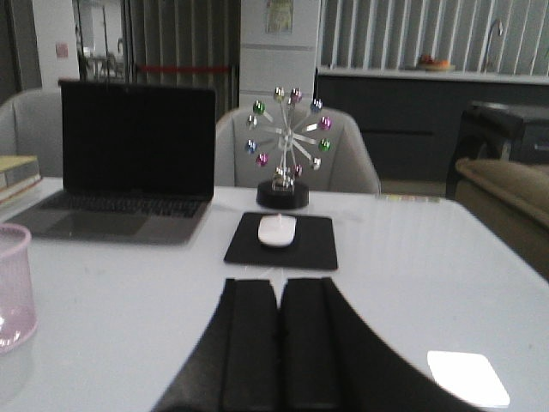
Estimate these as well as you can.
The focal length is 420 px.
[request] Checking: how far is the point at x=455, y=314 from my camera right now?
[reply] 49.5 centimeters
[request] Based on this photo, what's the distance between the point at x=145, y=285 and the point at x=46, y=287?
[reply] 11.6 centimeters
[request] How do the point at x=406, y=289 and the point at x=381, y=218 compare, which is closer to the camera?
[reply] the point at x=406, y=289
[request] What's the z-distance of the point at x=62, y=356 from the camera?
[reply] 40.3 centimeters
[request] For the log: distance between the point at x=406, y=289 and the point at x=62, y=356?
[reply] 39.8 centimeters
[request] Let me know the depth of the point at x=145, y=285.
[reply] 52.8 centimeters
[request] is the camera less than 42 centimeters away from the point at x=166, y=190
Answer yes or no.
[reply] no
